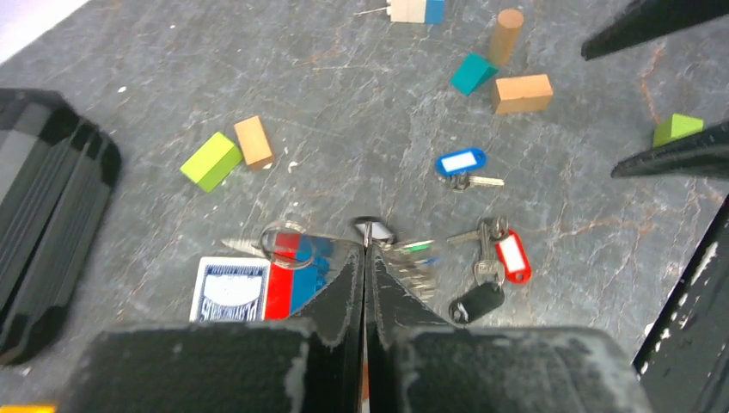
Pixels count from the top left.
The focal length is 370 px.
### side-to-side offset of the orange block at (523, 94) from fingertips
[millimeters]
Around 147 mm right.

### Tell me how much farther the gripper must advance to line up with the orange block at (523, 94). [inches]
Approximately 8.7 in.

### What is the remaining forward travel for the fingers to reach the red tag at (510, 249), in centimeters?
Looks like 9.3 cm.

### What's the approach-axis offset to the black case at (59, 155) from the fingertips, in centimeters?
The black case at (59, 155): 14.4 cm.

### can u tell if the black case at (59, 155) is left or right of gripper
Hmm, left.

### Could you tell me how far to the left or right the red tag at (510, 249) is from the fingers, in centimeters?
Approximately 12.2 cm right.

